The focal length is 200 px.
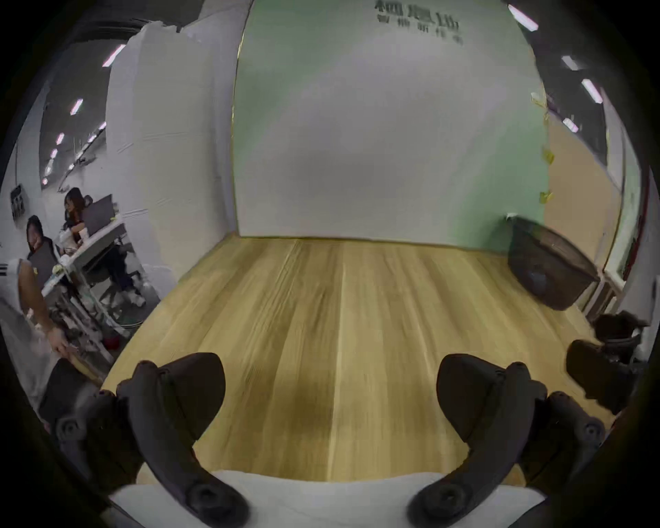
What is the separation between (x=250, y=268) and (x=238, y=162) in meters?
0.319

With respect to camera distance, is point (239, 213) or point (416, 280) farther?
point (239, 213)

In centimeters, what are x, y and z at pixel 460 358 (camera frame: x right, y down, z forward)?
(6.1, 4.4, 7.2)

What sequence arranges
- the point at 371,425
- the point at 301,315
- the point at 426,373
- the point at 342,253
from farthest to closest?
the point at 342,253
the point at 301,315
the point at 426,373
the point at 371,425

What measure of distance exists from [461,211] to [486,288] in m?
0.270

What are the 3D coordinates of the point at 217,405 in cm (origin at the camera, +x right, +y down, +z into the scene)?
(-5.3, 6.6, 6.6)

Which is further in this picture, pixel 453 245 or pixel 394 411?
pixel 453 245

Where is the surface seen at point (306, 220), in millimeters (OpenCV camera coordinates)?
(-70, -130, 557)

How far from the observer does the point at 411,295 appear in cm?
35.8

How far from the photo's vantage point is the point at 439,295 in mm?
354

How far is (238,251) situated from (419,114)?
626mm

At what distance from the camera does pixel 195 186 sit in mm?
422

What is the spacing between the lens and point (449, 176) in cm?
46.4

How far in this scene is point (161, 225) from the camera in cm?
32.8

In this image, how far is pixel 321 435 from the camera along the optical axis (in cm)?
16.5

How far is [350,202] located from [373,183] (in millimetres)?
83

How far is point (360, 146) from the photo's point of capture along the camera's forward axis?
1.480 ft

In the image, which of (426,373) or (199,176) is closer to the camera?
(426,373)

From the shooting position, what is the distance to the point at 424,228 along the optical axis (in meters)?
0.547

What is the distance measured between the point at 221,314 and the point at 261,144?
446 millimetres

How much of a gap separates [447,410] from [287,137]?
58.3cm

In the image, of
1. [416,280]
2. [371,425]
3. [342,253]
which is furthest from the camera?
[342,253]

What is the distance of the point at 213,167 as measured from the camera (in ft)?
1.586
